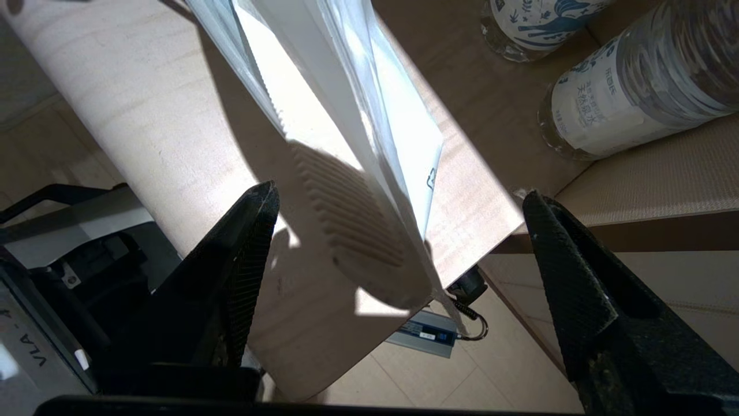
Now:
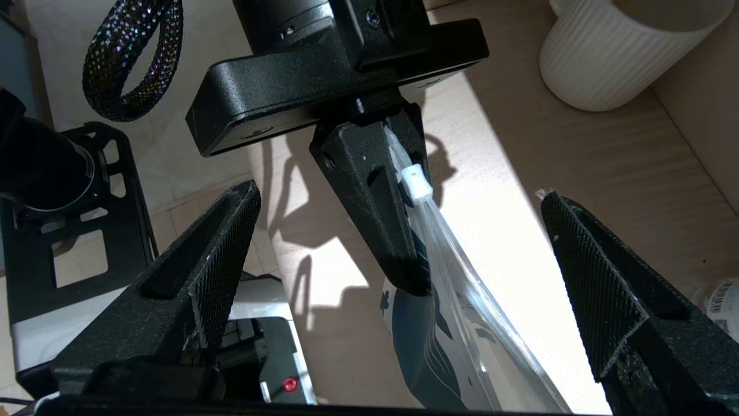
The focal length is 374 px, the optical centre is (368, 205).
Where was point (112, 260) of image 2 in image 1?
out of view
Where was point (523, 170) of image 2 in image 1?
out of view
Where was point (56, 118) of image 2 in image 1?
out of view
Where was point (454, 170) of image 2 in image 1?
out of view
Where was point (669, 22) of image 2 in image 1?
out of view
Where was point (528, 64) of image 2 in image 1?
out of view
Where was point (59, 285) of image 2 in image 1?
out of view
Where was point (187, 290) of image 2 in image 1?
on the gripper
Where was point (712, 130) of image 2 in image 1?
out of view
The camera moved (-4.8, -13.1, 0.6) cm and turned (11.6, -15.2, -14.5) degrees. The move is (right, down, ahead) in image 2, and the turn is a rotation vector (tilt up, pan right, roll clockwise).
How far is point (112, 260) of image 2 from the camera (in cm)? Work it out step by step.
In image 1: out of view, so can't triangulate
Estimated depth ≈ 43.3 cm
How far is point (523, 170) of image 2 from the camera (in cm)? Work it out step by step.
In image 1: out of view, so can't triangulate
Estimated depth ≈ 30.9 cm
